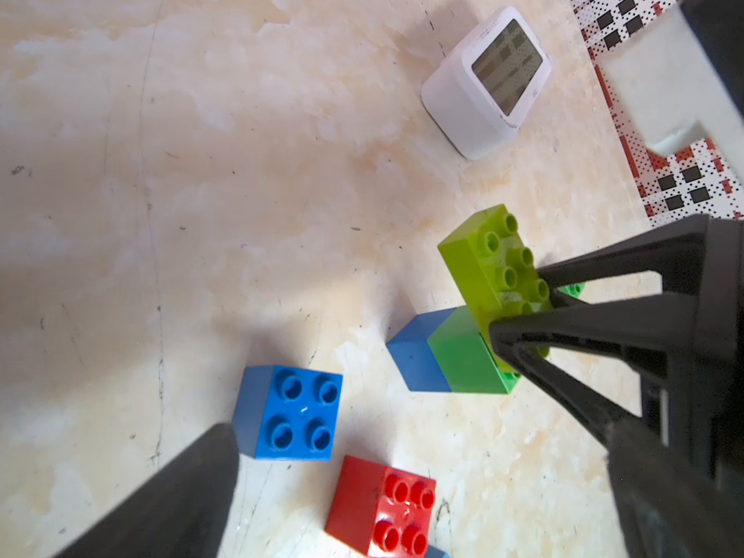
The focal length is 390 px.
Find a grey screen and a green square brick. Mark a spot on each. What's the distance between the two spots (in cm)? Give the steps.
Grey screen: pixel (486, 83), depth ≈ 29.7 cm
Green square brick: pixel (466, 364), depth ≈ 19.6 cm
Difference across the image ≈ 16.7 cm
Depth difference = 29.7 - 19.6 = 10.1 cm
Distance = sqrt(difference across the image^2 + depth difference^2) = sqrt(16.7^2 + 10.1^2) = 19.5 cm
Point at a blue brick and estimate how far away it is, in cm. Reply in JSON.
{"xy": [412, 355], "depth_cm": 22.4}
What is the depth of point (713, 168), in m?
0.550
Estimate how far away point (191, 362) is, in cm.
17.1
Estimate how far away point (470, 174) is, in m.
0.332
